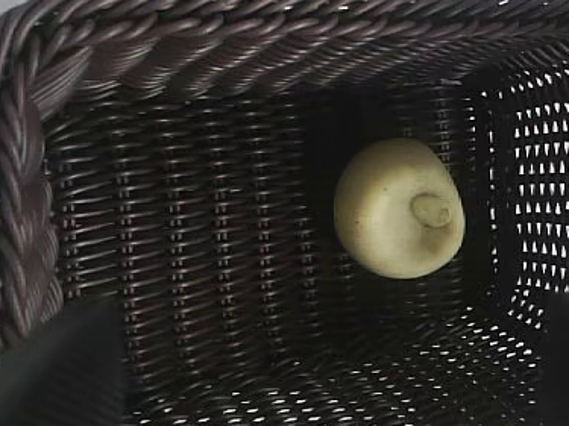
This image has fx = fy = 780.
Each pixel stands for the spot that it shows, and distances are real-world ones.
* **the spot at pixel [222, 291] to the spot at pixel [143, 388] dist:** 1.9 in
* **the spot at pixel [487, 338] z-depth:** 14.4 in
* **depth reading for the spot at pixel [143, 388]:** 12.6 in
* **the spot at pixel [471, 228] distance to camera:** 15.1 in
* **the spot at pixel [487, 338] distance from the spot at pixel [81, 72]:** 8.8 in
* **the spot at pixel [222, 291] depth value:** 13.0 in
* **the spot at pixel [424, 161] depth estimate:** 13.6 in
